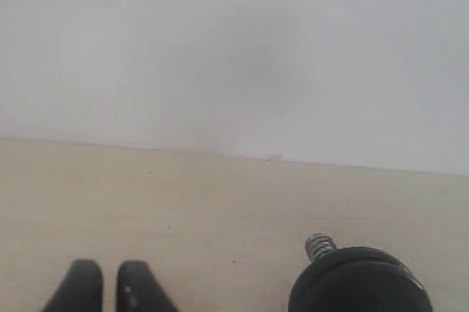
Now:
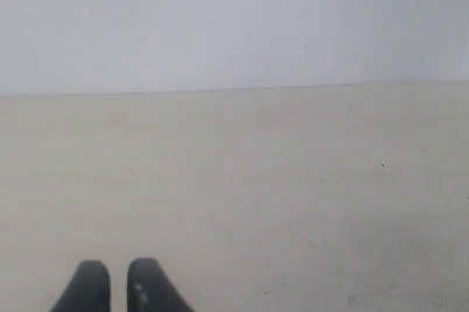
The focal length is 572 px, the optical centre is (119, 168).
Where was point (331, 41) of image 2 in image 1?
[139, 108]
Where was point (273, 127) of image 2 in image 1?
[83, 184]
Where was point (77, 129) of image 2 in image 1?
out of view
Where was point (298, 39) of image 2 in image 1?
[109, 103]
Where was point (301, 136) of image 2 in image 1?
[108, 195]
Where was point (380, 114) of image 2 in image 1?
[177, 178]
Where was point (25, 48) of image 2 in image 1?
out of view
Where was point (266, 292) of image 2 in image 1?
out of view
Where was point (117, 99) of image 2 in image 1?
out of view
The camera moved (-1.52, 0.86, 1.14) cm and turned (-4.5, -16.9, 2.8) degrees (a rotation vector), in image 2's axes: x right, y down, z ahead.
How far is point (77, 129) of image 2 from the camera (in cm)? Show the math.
In image 1: out of view, so can't triangulate
Estimated depth ≈ 58.6 cm
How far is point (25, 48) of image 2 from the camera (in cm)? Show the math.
In image 1: out of view, so can't triangulate
Estimated depth ≈ 62.8 cm
